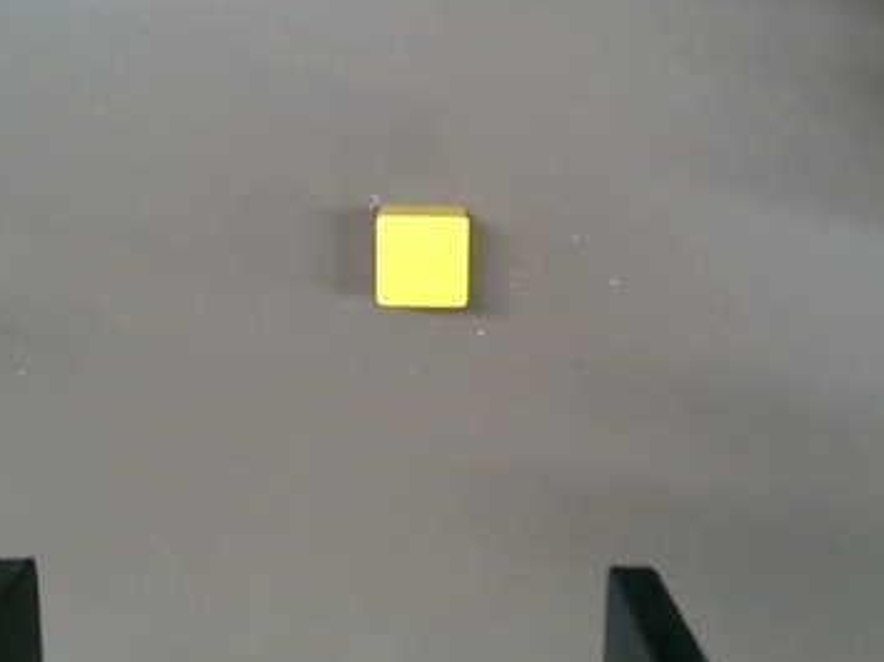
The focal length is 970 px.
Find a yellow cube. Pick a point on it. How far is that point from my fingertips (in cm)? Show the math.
Where the fingertips would meet: at (332, 590), depth: about 16.4 cm
Yellow cube: at (425, 241), depth: about 51.9 cm
Forward = object depth - fingertip depth = 51.9 - 16.4 = 35.5 cm
Right of the fingertips: about 2.7 cm
Down from the fingertips: about -5.8 cm
Distance = sqrt(forward^2 + right^2 + down^2) = sqrt(35.5^2 + 2.7^2 + (-5.8)^2) = 36.1 cm
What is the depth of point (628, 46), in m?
0.545
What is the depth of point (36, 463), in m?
0.604
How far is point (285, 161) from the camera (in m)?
0.566
